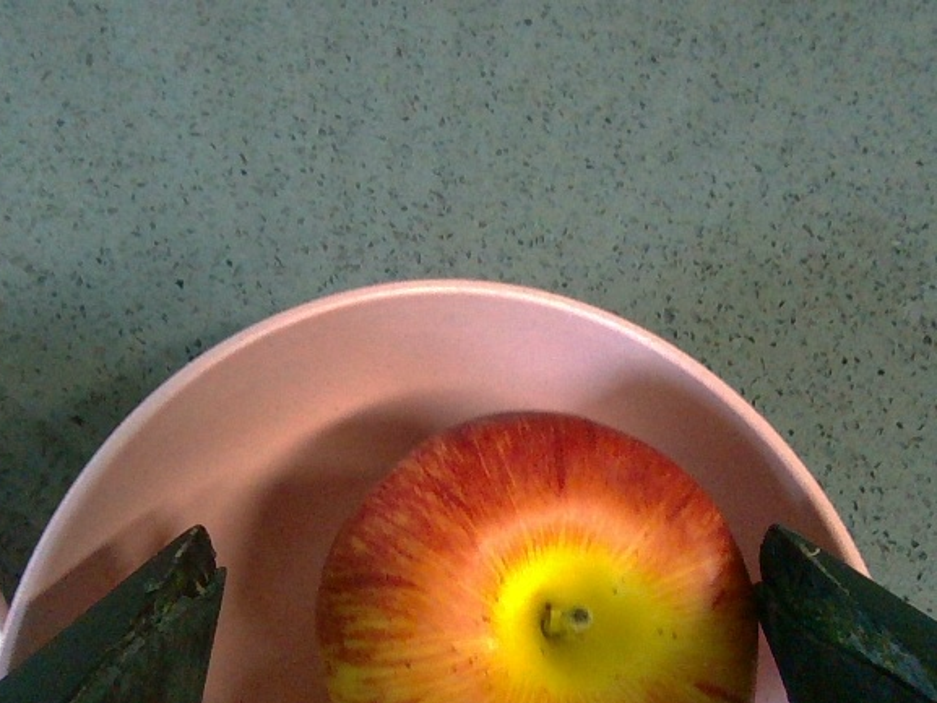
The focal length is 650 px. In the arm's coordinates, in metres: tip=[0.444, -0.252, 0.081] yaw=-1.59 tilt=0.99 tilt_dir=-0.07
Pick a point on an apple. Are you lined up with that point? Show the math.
Apple: at (539, 617)
Spot straight below the gripper: (473, 535)
Gap right in the picture ≈ 0.006 m
Gap up in the picture ≈ -0.014 m
Picture right, in the arm's axes = (cos(yaw), sin(yaw)) = (cos(-1.59), sin(-1.59)) = (-0.019, -1.000)
Picture up, in the arm's axes = (-sin(yaw), cos(yaw)) = (1.000, -0.019)
Move = gap right × picture right + gap up × picture up = 0.006 × (-0.019, -1.000) + (-0.014) × (1.000, -0.019) = (-0.014, -0.006) m
Target = tip + move = (0.444, -0.252) + (-0.014, -0.006) = (0.430, -0.258) m
Distance to move = √((-0.014)² + (-0.006)²) = 0.015 m
Lined up (within 0.02 m)? 0.015 < 0.02, so yes
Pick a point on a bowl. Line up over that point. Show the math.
Bowl: at (387, 374)
Spot straight below the gripper: (473, 535)
Gap right in the picture ≈ -0.015 m
Gap up in the picture ≈ 0.035 m
Picture right, in the arm's axes = (cos(yaw), sin(yaw)) = (cos(-1.59), sin(-1.59)) = (-0.019, -1.000)
Picture up, in the arm's axes = (-sin(yaw), cos(yaw)) = (1.000, -0.019)
Move = gap right × picture right + gap up × picture up = -0.015 × (-0.019, -1.000) + 0.035 × (1.000, -0.019) = (0.035, 0.014) m
Target = tip + move = (0.444, -0.252) + (0.035, 0.014) = (0.479, -0.238) m
Distance to move = √(0.035² + 0.014²) = 0.038 m
Lined up before moving (within 0.02 m)? 0.038 ≥ 0.02, so no
